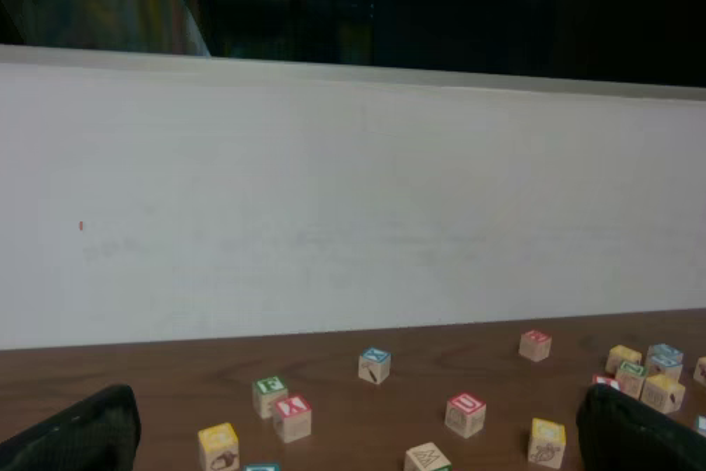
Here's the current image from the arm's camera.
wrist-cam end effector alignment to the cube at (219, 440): 4.8 in to the left; 10.4 in down
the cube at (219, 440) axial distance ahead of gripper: 8.7 in
